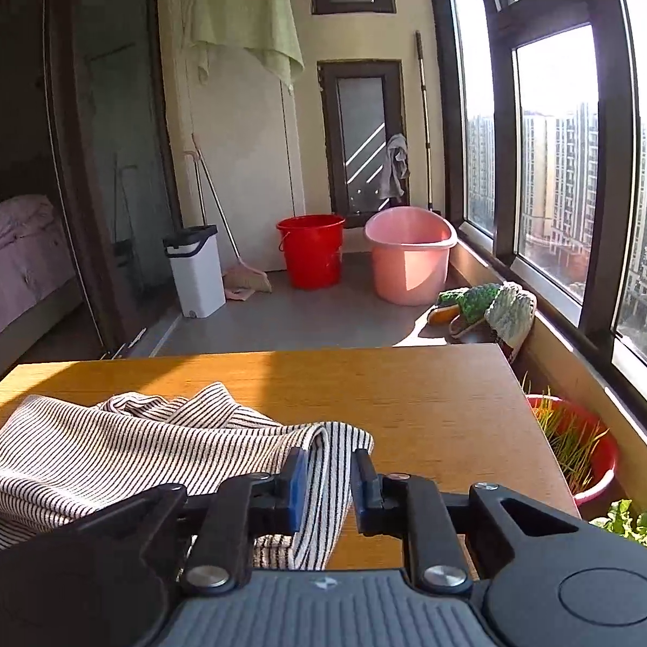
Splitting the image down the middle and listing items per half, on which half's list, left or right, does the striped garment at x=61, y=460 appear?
left
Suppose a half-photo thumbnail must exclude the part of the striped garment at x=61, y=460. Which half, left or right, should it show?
right
